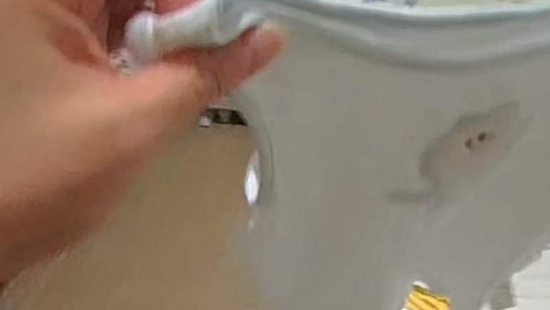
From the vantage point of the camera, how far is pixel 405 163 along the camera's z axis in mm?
235

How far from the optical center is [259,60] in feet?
0.543

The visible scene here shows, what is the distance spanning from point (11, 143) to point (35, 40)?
2.5 cm

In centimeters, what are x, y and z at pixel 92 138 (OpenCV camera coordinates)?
(-4.5, -0.5, 14.2)

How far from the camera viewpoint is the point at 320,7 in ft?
0.536

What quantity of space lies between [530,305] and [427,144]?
0.656 metres

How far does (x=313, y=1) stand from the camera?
0.162 meters

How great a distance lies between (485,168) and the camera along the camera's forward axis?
0.857 ft

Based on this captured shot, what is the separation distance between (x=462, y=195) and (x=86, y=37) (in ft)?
0.668

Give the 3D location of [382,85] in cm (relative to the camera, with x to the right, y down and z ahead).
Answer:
(4.0, -2.6, 19.9)

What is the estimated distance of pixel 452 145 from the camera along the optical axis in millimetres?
232

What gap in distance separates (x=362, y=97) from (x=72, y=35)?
0.106m

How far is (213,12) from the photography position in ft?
0.476

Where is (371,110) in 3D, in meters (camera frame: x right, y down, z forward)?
(0.038, -0.018, 0.211)

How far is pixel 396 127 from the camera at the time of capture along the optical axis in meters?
0.220

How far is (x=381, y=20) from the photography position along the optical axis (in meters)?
0.172
